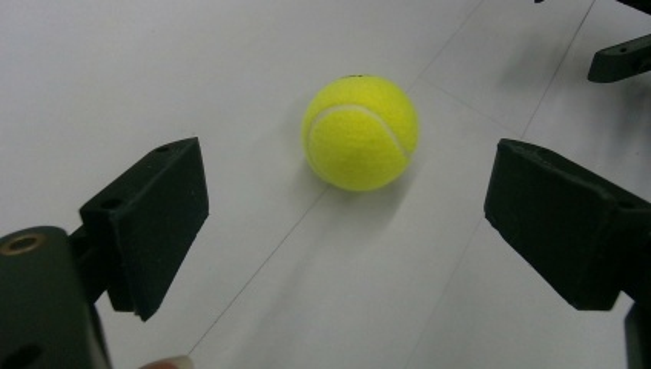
the tennis ball, width
(in centimeters)

6.3 centimetres.

Camera-to-tennis ball range in centimeters?

16.6 centimetres.

